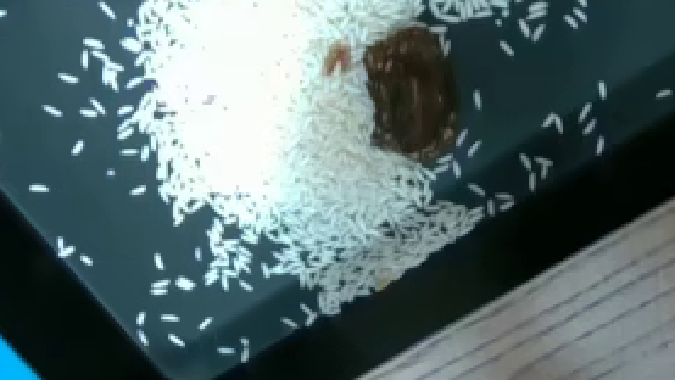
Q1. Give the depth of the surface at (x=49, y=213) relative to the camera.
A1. Approximately 0.295 metres.

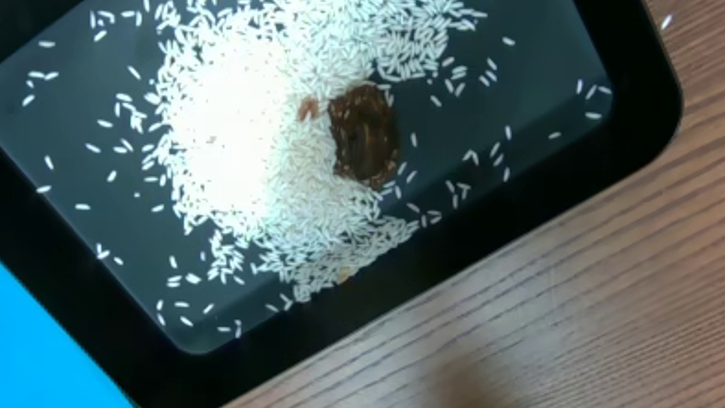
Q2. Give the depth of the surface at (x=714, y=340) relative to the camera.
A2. Approximately 0.322 metres.

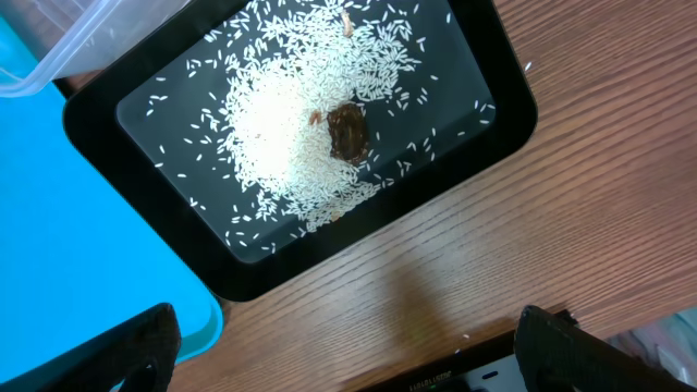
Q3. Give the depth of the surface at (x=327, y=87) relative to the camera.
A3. Approximately 0.258 metres.

